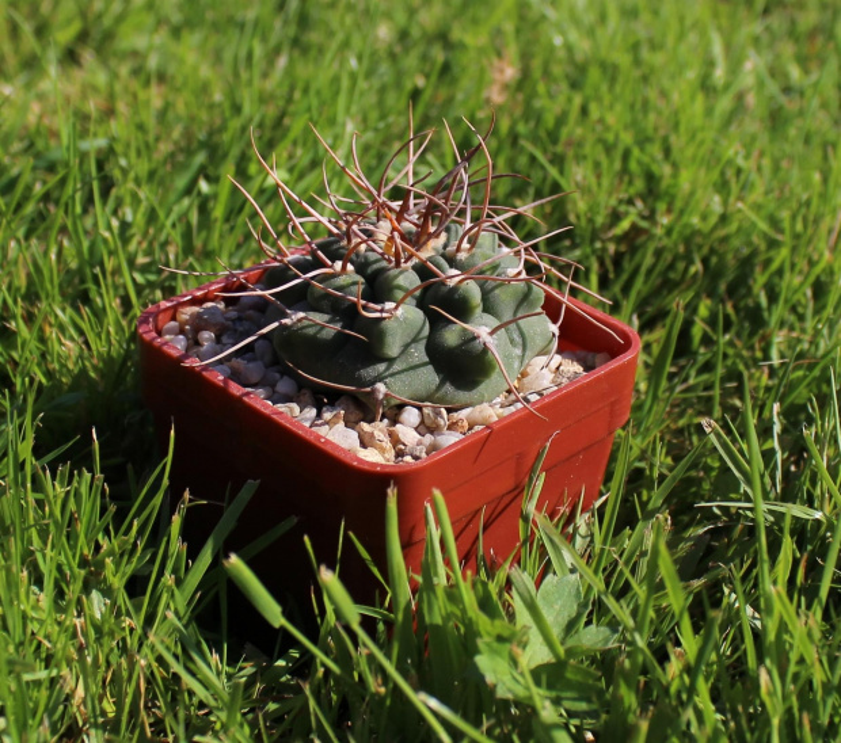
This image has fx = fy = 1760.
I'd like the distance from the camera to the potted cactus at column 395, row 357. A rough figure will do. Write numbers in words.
Three hundred eleven millimetres
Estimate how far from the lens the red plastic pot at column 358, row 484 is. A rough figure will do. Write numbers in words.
Two hundred ninety-four millimetres
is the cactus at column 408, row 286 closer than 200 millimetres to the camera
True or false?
False
